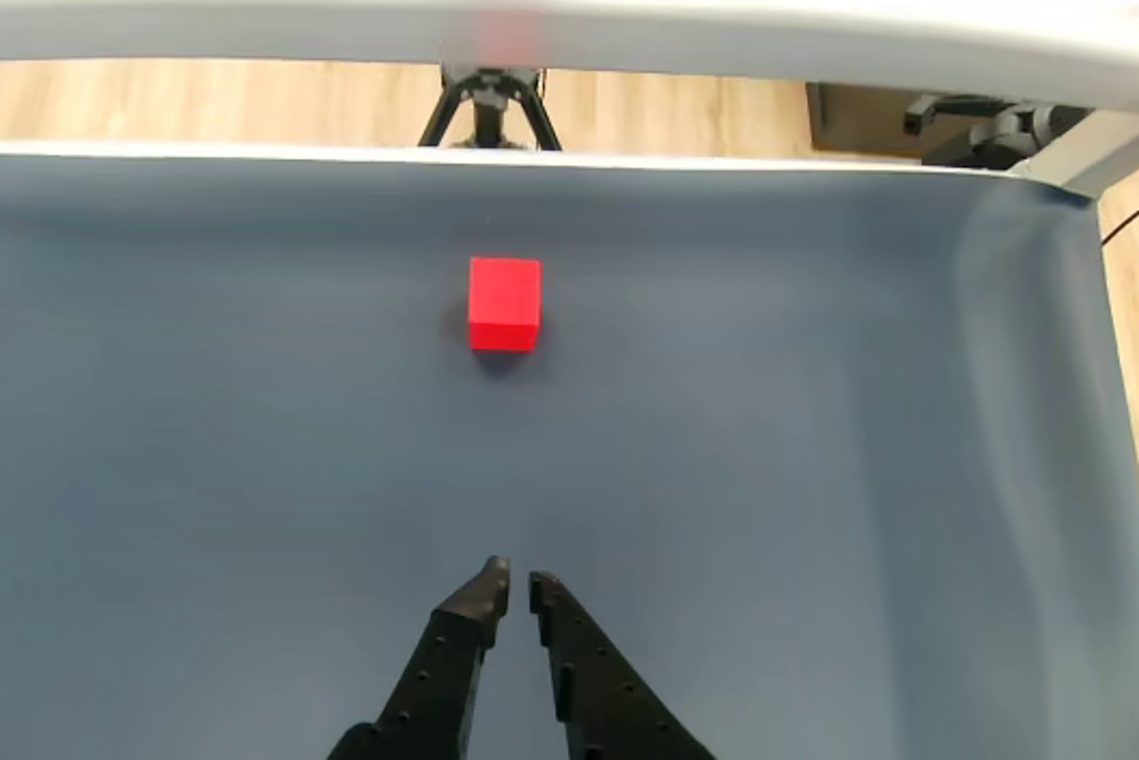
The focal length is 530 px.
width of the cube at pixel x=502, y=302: 0.031 metres
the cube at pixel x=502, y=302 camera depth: 0.221 metres
